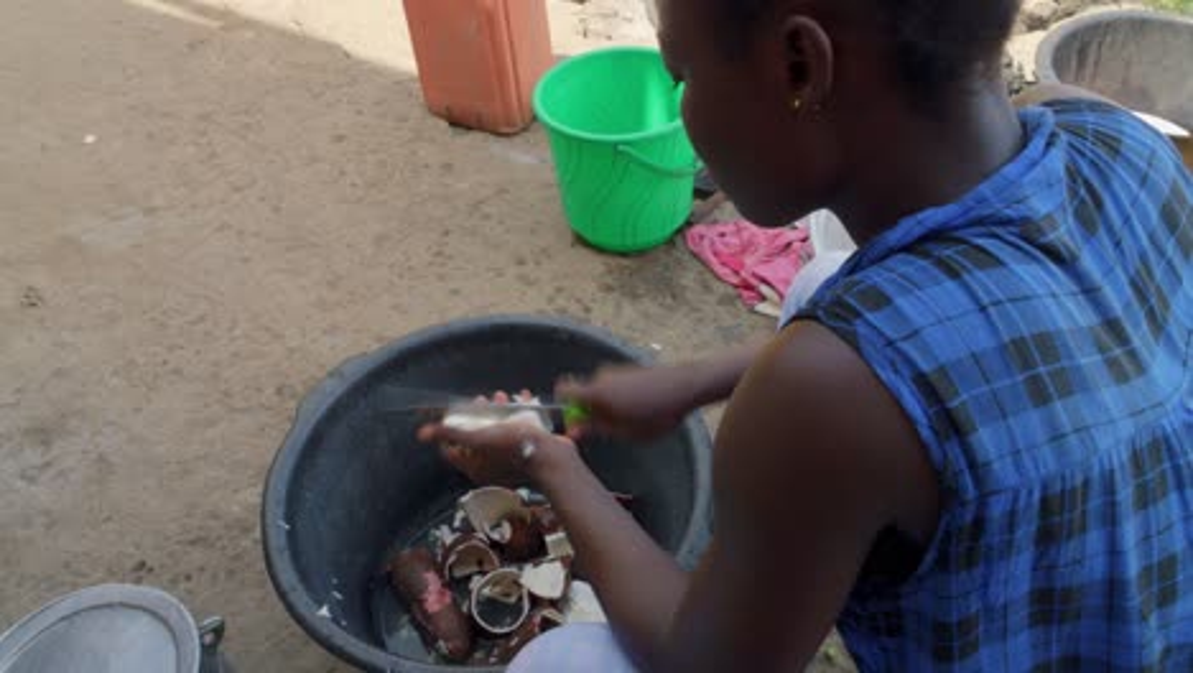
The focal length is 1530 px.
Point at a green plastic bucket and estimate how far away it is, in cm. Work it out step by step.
Position in the image: (618, 146)
Edges: (595, 52), (643, 248)
Size in pixels = √((643 - 595)² + (248 - 52)²) = 202 px
Real size ≈ 31.8 cm
Depth = focal length × real size / size in pixels = 1530 × 31.8 / 202 = 240.9 cm
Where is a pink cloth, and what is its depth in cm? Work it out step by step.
Position in the image: (750, 256)
Edges: (684, 238), (801, 266)
Size in pixels = √((801 - 684)² + (266 - 238)²) = 120 px
Real size ≈ 19.2 cm
Depth = focal length × real size / size in pixels = 1530 × 19.2 / 120 = 244.8 cm
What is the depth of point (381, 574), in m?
1.915
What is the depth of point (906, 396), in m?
1.141
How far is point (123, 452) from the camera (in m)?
2.158
